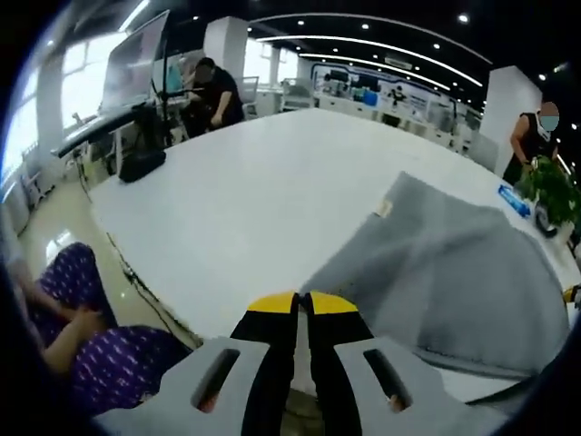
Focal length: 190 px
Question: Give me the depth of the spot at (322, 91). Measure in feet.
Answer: 16.5 feet

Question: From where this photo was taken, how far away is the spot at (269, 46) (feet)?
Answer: 13.5 feet

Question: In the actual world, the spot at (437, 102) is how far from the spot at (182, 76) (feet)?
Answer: 21.1 feet

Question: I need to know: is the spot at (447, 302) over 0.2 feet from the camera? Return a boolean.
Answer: true

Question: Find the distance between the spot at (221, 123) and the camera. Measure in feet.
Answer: 4.9 feet

